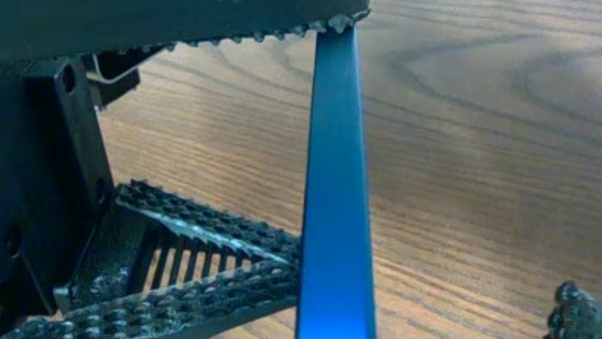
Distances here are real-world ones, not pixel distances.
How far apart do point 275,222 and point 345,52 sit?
267mm

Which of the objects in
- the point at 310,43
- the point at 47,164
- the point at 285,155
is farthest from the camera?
the point at 310,43

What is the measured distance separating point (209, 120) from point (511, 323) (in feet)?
0.913

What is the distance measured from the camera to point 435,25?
397mm

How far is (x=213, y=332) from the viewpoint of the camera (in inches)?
5.14

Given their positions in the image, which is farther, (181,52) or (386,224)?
(181,52)

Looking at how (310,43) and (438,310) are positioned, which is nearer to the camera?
(438,310)

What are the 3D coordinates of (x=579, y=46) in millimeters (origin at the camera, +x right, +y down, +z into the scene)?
(192, -85, 344)

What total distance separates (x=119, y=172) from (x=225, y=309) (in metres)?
0.334

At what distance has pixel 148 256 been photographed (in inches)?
5.92

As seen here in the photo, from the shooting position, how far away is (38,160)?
0.119 meters

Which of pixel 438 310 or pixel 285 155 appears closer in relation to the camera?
pixel 438 310

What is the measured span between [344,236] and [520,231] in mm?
264

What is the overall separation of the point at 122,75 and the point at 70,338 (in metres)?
0.089

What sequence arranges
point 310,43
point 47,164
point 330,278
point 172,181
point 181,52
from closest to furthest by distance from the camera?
1. point 330,278
2. point 47,164
3. point 172,181
4. point 310,43
5. point 181,52

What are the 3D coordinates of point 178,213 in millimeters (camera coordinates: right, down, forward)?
(-38, 14, 153)

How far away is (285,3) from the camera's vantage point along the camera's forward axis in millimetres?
81

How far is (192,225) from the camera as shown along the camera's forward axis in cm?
15.0

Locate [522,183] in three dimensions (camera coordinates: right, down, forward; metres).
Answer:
(0.136, 0.008, 0.308)

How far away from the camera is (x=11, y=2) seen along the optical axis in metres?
0.061

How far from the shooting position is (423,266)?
0.987 ft

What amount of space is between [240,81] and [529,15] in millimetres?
236

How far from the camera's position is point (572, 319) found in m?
0.087
